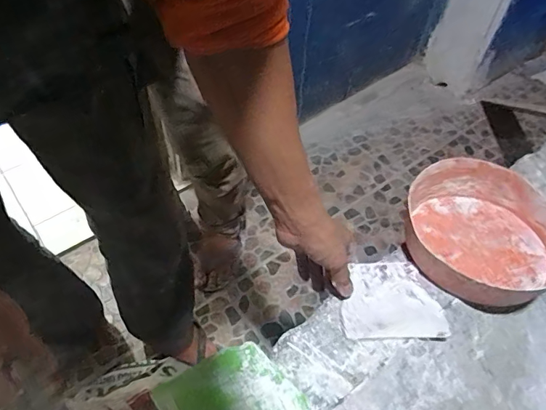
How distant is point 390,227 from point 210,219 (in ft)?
1.65

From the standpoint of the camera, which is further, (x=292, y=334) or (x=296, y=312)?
(x=296, y=312)

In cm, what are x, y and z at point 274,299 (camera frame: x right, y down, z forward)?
(0.1, 23.2, 107.7)

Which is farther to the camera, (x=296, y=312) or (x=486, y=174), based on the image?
(x=296, y=312)

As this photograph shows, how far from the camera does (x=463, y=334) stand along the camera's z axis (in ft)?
1.89

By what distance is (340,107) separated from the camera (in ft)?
5.22

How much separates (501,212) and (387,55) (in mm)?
1066

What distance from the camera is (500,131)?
1.55 m

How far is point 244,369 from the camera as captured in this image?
50.6 cm

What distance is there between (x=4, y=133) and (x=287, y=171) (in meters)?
0.39

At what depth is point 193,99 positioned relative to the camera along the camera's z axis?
633mm

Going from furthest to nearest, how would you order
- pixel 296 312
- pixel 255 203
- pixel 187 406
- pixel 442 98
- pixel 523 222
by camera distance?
pixel 442 98 → pixel 255 203 → pixel 296 312 → pixel 523 222 → pixel 187 406

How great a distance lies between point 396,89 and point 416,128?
0.19 metres

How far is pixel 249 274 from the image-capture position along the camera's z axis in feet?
3.66

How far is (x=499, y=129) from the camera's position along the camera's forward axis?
61.43 inches

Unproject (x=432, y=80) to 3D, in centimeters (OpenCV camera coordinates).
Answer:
(59.3, -46.6, 169.4)

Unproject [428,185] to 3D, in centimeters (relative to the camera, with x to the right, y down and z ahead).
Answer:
(22.8, -2.8, 66.6)

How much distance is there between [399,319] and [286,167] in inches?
10.01

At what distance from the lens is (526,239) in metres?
0.65

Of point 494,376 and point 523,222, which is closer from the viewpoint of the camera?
point 494,376

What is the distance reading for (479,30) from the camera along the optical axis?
4.987ft

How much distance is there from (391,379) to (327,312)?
4.08 inches

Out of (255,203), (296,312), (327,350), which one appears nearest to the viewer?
(327,350)
